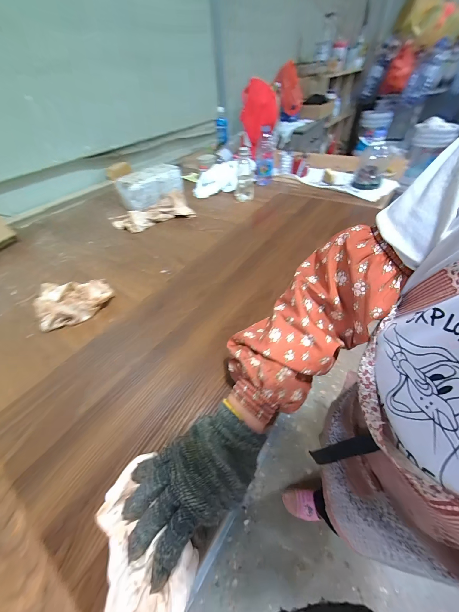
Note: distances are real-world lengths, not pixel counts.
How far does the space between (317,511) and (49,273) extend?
120.4 cm

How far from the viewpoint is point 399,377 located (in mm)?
213

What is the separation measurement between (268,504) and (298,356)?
39.09 inches

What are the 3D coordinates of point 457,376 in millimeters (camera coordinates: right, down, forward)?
(170, 52, 169)

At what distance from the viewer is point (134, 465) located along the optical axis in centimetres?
27.6

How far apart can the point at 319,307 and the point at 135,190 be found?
2.627 ft

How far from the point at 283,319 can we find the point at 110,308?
1.325 feet

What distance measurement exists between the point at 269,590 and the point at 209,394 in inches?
37.85

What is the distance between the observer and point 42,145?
1161 mm

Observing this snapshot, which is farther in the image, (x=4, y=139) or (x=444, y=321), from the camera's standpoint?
(x=4, y=139)

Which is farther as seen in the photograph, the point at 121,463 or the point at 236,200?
the point at 236,200

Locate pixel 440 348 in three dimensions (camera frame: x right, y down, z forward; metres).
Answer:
(0.165, 0.033, 0.178)

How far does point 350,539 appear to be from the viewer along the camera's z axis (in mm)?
512

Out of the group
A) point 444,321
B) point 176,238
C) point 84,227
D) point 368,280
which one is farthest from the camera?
point 84,227

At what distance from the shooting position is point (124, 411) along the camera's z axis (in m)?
0.334

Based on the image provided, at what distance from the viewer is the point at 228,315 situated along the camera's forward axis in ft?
1.471

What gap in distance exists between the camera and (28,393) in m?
0.374

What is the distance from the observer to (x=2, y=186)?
90.2 centimetres

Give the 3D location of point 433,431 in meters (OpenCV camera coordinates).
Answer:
(0.163, 0.100, 0.182)

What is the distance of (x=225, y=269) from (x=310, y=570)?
1081mm

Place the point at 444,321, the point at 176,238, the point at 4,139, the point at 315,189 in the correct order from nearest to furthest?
the point at 444,321 < the point at 176,238 < the point at 315,189 < the point at 4,139

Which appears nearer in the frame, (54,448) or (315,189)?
(54,448)

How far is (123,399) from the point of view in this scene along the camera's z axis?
347 mm
